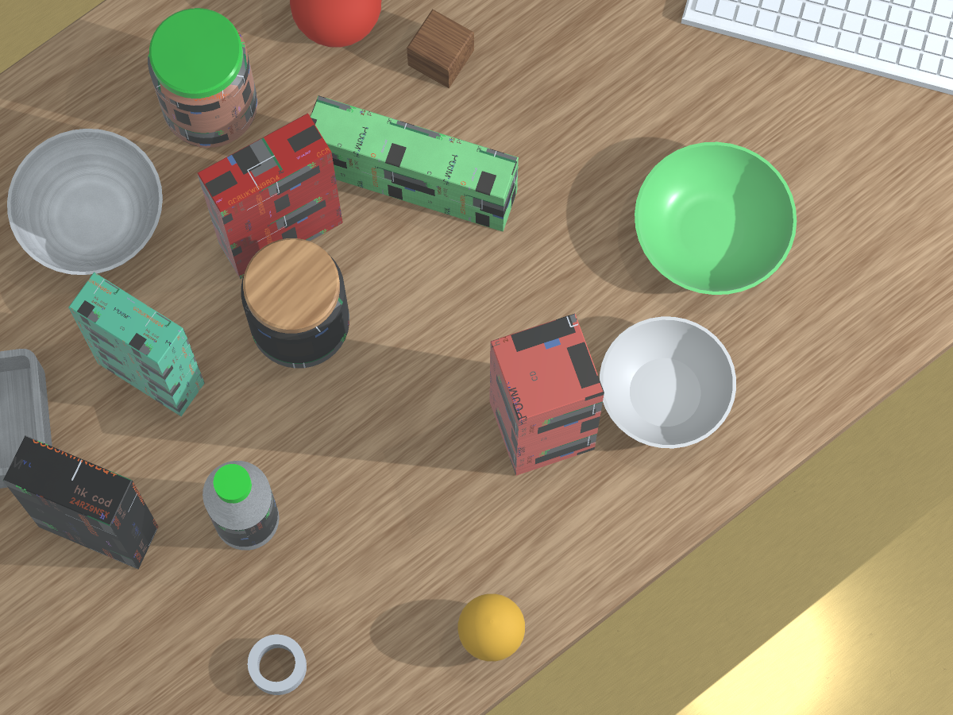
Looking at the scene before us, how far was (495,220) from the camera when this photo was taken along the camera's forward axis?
2.218m

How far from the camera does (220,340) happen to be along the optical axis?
87.13 inches

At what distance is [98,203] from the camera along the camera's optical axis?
88.39 inches

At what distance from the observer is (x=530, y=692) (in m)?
2.890

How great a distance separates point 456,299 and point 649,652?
814 mm

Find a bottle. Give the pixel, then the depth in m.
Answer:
(241,505), 2.054 m

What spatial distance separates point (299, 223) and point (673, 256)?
13.08 inches

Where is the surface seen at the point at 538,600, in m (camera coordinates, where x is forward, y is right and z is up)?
(2.147, 0.053, -0.207)

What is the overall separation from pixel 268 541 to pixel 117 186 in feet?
1.159

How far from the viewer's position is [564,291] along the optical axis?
2225mm

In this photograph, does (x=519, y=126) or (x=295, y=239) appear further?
(x=519, y=126)

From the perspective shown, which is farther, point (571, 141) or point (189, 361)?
point (571, 141)

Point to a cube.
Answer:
(440, 48)

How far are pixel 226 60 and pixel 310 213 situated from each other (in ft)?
0.488

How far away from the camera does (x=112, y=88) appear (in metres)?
2.281

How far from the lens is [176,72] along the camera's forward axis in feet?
7.050

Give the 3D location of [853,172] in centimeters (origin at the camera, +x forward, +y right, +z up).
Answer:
(225.6, 33.8, 16.6)

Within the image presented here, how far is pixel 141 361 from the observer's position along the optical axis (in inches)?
81.50
